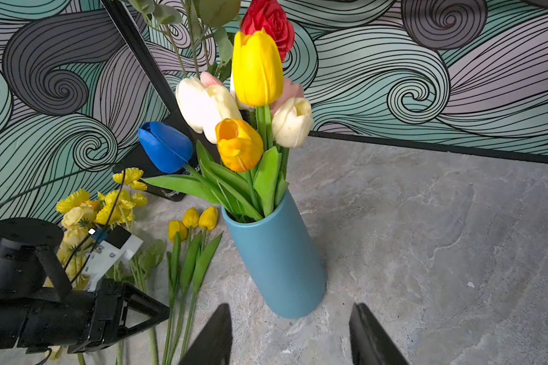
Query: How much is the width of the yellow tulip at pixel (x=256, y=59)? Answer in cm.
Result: 3.2
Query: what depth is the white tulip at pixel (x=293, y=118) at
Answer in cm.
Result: 19.5
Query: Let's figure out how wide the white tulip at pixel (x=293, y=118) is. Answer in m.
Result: 0.031
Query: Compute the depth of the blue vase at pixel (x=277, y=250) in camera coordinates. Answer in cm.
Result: 28.5
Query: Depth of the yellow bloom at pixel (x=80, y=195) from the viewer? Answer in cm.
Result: 54.4
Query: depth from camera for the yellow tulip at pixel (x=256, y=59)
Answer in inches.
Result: 6.3
